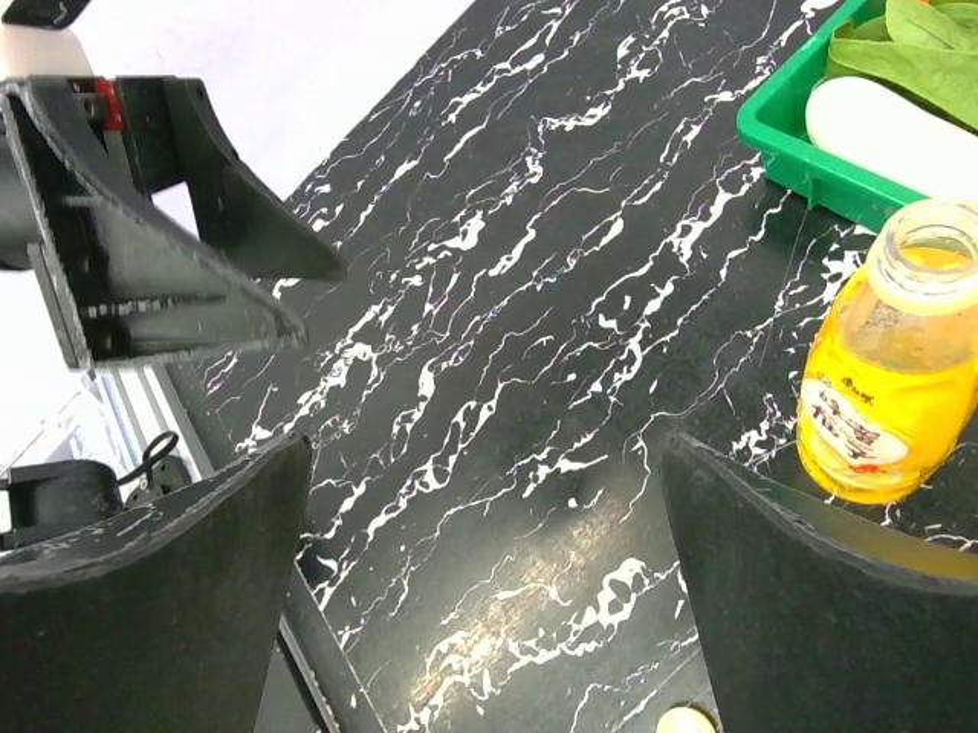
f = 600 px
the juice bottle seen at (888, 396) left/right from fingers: right by 13.8 centimeters
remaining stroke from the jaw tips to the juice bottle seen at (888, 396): 4.4 centimeters
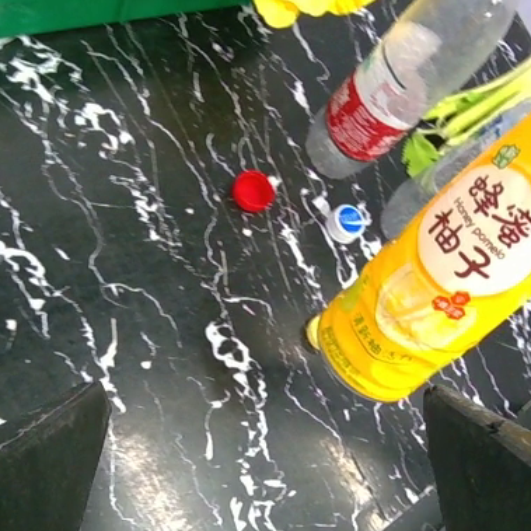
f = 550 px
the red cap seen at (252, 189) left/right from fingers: left by 1.3 centimeters
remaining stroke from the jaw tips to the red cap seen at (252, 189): 29.1 centimeters
